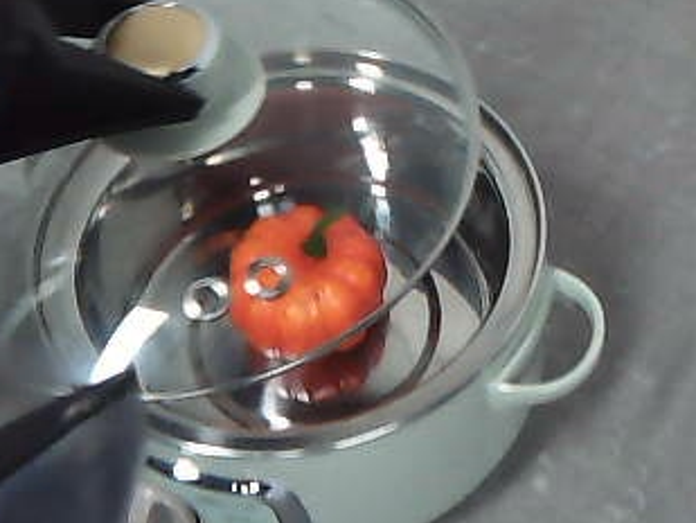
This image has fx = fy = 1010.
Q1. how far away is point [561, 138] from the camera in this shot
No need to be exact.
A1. 68 cm

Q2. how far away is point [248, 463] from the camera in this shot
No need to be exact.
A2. 43 cm

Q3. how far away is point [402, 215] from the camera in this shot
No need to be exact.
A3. 57 cm

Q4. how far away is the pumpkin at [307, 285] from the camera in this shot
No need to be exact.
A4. 51 cm

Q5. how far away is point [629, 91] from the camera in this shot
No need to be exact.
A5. 70 cm

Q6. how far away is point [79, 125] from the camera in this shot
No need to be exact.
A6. 40 cm

